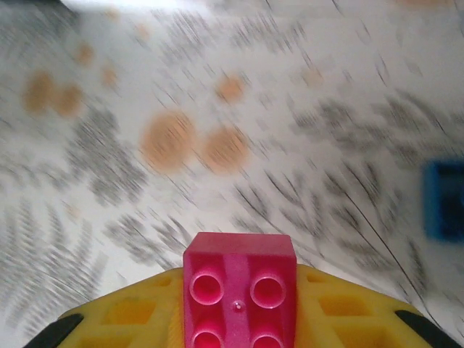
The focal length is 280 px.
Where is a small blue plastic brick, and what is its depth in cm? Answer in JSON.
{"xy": [444, 175], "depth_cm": 11.0}
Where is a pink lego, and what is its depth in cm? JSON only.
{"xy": [241, 275], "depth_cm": 7.4}
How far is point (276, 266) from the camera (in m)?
0.075
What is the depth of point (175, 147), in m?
0.183
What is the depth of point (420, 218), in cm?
12.8
